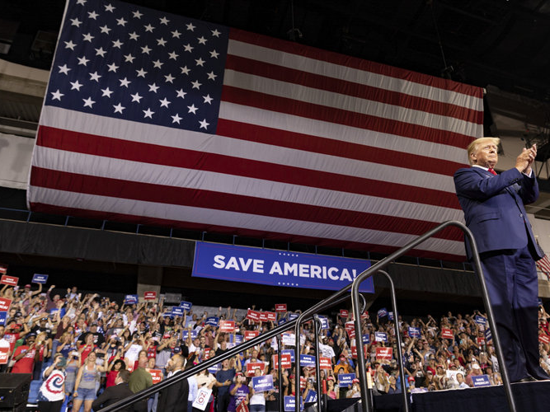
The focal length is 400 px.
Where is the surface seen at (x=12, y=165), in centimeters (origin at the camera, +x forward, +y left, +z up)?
(1152, 745, 116)

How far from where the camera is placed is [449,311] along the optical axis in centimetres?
1243

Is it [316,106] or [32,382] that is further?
[316,106]

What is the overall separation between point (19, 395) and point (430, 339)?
876 centimetres

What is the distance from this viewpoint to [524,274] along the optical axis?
1.93 m

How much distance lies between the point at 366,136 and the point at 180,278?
631 cm

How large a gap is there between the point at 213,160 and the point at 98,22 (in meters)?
2.82

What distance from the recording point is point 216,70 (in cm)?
687

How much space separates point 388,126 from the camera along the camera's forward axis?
294 inches

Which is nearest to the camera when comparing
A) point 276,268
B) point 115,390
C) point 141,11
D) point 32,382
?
point 115,390

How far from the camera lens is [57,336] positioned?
6.55m

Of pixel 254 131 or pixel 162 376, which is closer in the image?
pixel 162 376

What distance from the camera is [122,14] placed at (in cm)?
666

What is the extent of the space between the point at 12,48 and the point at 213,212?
341 inches

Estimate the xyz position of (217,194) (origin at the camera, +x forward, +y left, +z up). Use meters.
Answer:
(6.96, 0.99, 0.19)

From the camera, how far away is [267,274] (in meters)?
8.11

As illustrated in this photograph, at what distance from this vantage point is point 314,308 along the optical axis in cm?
259

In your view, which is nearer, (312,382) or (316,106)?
(312,382)

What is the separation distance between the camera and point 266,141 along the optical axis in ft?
22.6

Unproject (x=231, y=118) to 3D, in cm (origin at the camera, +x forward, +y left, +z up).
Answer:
(678, 73, 148)

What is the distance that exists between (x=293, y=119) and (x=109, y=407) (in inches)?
224

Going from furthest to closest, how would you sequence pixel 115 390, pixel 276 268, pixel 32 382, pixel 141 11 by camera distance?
pixel 276 268 → pixel 141 11 → pixel 32 382 → pixel 115 390

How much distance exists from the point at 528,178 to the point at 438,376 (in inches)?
231
